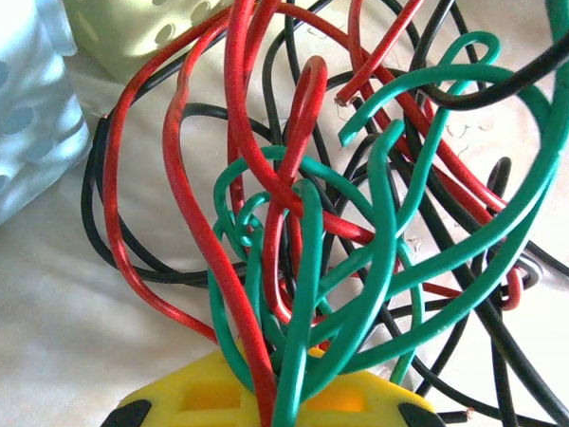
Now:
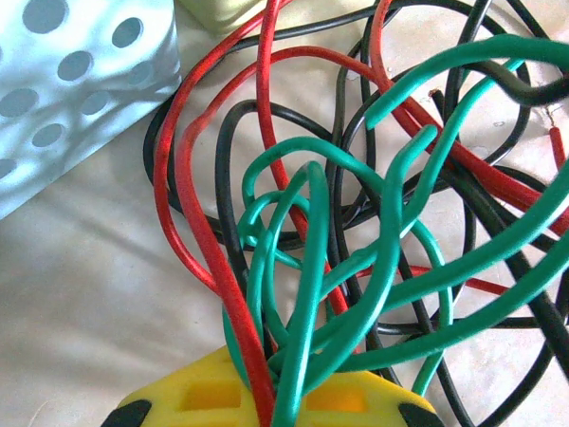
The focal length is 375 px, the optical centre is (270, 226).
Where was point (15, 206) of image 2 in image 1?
out of view
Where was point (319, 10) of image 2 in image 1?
hidden
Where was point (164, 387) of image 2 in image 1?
on the gripper
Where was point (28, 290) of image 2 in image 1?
out of view
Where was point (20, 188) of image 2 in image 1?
out of view
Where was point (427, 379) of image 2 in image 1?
out of view
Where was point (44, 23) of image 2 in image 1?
out of view
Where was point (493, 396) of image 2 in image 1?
out of view
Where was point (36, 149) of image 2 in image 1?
out of view
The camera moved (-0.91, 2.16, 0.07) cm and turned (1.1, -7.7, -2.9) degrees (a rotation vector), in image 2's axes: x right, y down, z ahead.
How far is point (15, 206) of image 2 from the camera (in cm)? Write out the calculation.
Match in image 1: out of view, so can't triangulate
Estimated depth ≈ 10.8 cm
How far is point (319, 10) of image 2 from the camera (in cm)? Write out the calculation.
Match in image 1: hidden, so can't triangulate
Estimated depth ≈ 14.6 cm
